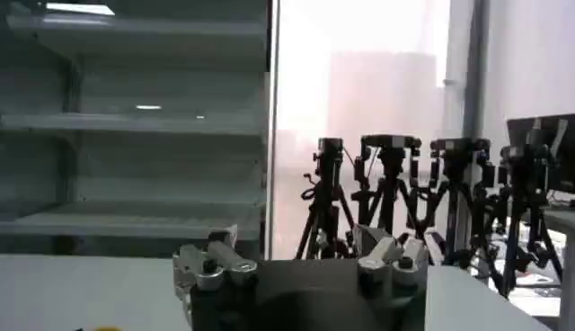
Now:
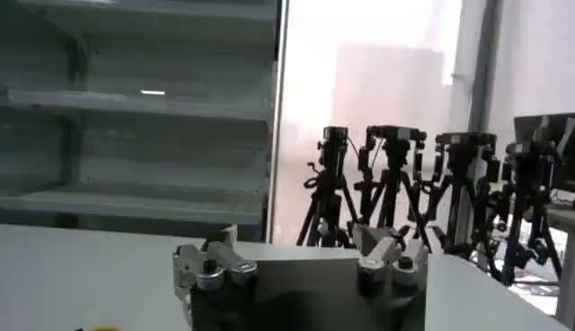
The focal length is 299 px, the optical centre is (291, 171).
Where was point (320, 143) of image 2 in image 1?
[315, 154]
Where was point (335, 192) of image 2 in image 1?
[332, 203]
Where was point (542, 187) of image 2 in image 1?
[538, 190]
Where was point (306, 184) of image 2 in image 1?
[304, 196]
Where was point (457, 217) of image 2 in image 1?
[456, 223]
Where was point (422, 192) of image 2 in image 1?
[420, 199]
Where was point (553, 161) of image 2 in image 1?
[547, 164]
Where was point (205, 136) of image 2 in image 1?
[200, 151]
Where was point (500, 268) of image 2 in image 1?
[501, 272]
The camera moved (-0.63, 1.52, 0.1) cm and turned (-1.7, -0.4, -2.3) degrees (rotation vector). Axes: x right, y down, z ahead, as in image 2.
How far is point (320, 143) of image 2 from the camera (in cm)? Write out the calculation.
In image 1: (315, 154)
Lens distortion: small
With the camera's turn undone = (315, 154) rotated by (1.7, 0.4, 2.3) degrees = (318, 146)
Shift in y = 146 − 143 = 3 px, too small to triangulate
Depth ≈ 119.2 cm
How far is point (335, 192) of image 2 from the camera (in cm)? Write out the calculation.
In image 1: (332, 203)
Lens distortion: small
With the camera's turn undone = (332, 203) rotated by (1.7, 0.4, 2.3) degrees = (333, 196)
Shift in y = 196 − 192 = 4 px, too small to triangulate
Depth ≈ 106.6 cm
